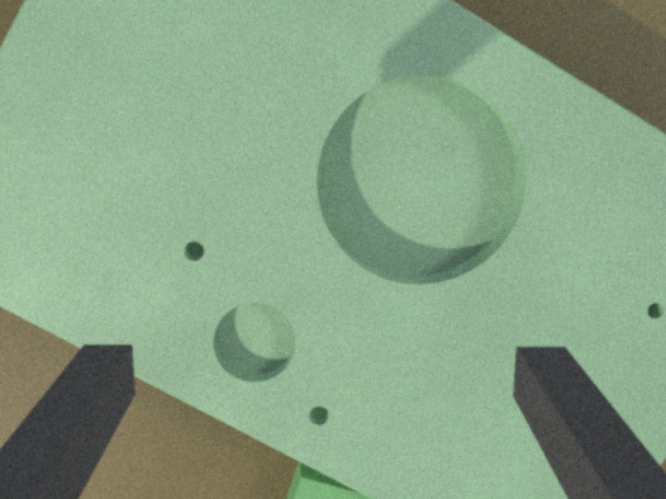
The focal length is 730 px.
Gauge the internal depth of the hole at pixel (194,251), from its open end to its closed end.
0.005m.
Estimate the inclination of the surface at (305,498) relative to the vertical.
90 degrees.
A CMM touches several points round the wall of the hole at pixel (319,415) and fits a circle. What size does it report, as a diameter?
0.005m.
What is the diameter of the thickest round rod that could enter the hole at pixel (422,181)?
0.052m.
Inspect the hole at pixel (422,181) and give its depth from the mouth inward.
0.008m.
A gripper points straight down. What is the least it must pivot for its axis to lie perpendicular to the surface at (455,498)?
0 degrees.
